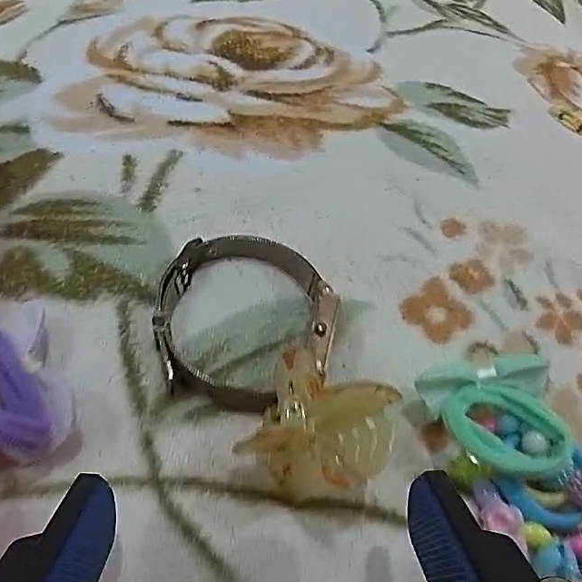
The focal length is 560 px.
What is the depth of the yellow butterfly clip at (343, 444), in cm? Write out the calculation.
True span: about 3.1 cm
Endpoints: (273, 407), (384, 466)
Span in pixels = sqrt((384 - 273)^2 + (466 - 407)^2) = 126 px
Depth = focal length * true span / span in pixels = 560 * 3.1 / 126 = 13.8 cm
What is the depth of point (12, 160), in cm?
19.5
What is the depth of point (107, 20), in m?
0.243
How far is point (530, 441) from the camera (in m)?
0.160
